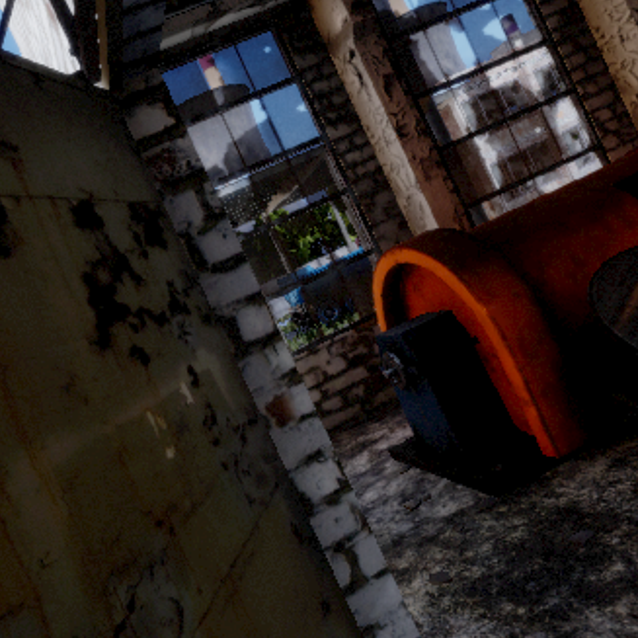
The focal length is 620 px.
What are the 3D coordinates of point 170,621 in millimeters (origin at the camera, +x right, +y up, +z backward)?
(-491, -987, -1970)

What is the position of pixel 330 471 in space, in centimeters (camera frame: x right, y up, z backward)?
(3, -86, -356)

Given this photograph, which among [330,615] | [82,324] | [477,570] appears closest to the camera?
[82,324]

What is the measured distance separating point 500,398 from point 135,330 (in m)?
4.91

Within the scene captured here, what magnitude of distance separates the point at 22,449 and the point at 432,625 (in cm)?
361

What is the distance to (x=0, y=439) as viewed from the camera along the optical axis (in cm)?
157

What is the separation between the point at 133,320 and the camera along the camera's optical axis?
8.27 ft

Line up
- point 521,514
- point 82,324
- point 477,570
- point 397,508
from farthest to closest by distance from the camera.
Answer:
point 397,508 > point 521,514 > point 477,570 > point 82,324

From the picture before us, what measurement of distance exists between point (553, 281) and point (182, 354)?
4477 mm

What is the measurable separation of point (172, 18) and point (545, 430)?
7262 mm

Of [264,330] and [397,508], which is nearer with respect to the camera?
[264,330]

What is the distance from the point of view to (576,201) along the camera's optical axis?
6.96 metres

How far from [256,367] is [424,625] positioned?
7.56 ft

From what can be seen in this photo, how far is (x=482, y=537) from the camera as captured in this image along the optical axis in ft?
17.5

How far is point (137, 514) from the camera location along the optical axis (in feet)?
6.64

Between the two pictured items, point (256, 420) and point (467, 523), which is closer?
point (256, 420)

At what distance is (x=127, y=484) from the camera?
2035mm

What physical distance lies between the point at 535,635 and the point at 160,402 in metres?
2.76

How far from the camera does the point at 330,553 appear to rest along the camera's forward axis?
11.6 ft

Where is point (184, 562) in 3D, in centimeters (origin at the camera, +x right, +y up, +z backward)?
(-49, -88, -218)

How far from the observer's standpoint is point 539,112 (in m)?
34.9

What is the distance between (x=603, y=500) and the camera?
5.26 meters

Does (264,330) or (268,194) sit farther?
(268,194)
